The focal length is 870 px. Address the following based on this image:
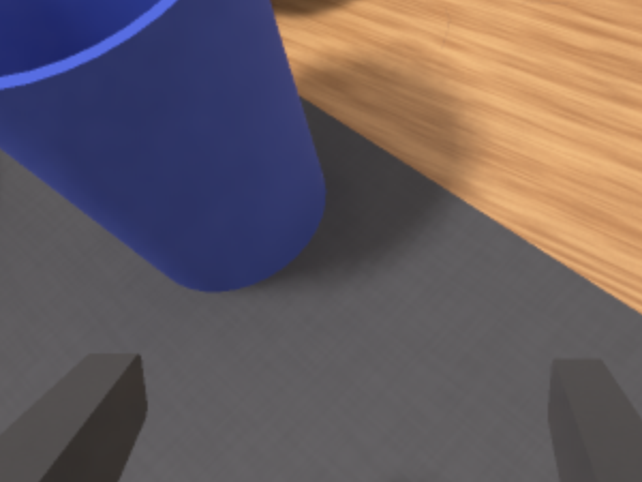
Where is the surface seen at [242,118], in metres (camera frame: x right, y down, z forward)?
(-0.016, -0.025, 0.183)

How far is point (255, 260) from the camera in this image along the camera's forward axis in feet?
0.716

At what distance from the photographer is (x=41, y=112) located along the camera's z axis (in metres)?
0.161

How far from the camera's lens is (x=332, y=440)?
19.5 cm

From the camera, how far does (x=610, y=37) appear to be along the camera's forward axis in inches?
9.37

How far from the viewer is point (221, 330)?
0.222 metres

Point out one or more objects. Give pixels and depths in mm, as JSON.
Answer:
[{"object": "cup", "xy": [144, 101], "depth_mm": 164}]

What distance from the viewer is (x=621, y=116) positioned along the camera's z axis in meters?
0.222

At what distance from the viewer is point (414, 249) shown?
0.217 m

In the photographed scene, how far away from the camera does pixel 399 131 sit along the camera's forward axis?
0.243 meters
